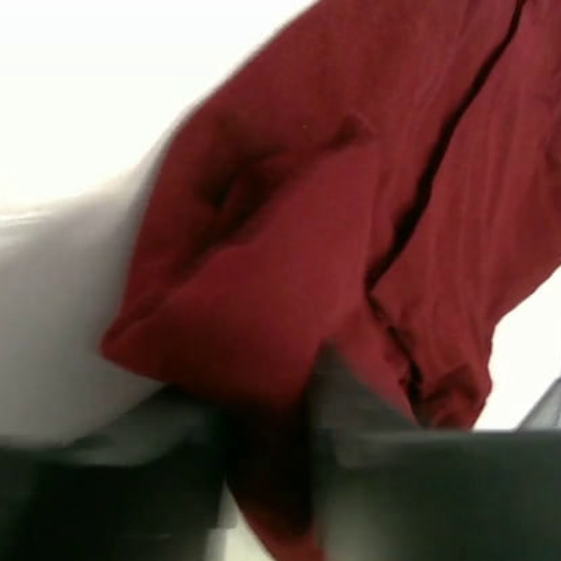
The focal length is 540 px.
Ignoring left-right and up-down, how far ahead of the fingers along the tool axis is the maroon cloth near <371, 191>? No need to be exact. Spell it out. Four centimetres.
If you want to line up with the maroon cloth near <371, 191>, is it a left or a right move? Right.
